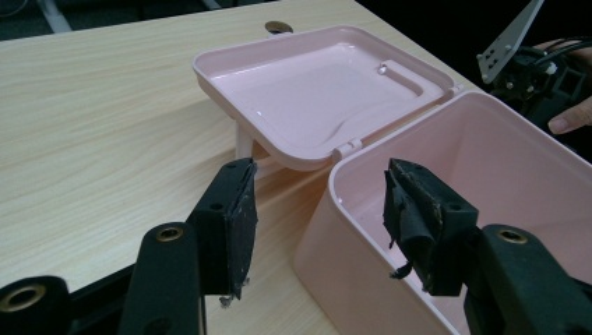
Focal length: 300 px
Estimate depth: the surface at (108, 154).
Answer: It's 30.1cm away.
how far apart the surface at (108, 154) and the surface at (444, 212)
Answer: It comes to 32.0cm.
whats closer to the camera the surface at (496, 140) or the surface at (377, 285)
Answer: That's the surface at (377, 285).
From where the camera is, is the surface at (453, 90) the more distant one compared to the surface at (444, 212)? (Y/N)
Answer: Y
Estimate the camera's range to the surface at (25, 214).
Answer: It's about 25.1cm away.
